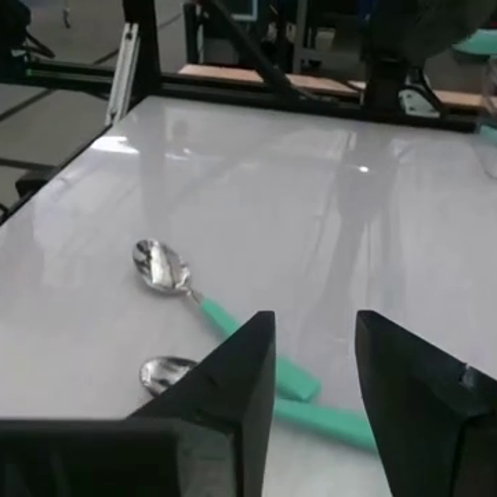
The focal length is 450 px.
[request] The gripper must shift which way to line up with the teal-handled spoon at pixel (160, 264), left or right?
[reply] Left
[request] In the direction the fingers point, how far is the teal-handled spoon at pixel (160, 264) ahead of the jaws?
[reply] ~10 inches
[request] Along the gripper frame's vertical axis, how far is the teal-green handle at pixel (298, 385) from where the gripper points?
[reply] Down by 5 inches
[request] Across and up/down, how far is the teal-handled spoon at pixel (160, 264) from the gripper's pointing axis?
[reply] Left by 4 inches / down by 3 inches
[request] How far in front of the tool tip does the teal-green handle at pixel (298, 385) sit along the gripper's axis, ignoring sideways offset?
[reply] ~5 inches
